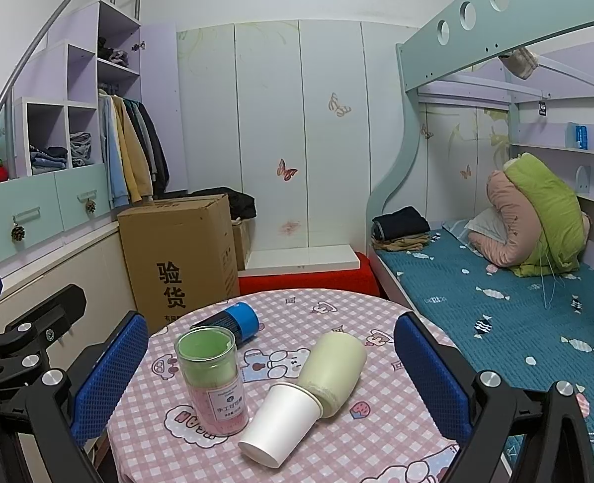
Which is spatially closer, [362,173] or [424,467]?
[424,467]

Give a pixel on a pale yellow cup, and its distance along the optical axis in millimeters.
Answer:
[333,373], 345 millimeters

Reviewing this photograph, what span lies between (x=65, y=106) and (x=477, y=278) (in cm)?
192.3

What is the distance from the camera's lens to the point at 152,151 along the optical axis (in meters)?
1.48

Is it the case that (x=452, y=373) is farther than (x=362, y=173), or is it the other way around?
(x=362, y=173)

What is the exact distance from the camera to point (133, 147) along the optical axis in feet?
4.22

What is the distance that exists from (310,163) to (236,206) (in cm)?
50.9

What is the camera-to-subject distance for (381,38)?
5.099 ft

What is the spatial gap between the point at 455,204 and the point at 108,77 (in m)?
2.30

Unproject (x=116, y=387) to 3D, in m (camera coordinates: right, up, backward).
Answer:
(-0.055, -0.047, -0.076)

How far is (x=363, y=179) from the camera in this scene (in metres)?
1.81

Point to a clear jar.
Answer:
[212,384]

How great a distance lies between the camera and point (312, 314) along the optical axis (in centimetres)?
60.2

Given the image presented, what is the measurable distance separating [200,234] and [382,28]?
1.64m

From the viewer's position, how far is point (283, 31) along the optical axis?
153.2cm

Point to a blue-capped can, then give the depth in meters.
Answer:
(231, 320), 0.485 meters

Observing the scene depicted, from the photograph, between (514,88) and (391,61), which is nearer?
(514,88)

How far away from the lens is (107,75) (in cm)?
128.1

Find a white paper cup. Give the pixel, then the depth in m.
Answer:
[280, 424], 0.282 m

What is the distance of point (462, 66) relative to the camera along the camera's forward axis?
956 millimetres

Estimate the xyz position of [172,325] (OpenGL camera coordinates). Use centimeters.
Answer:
(-24.9, -17.3, -56.9)
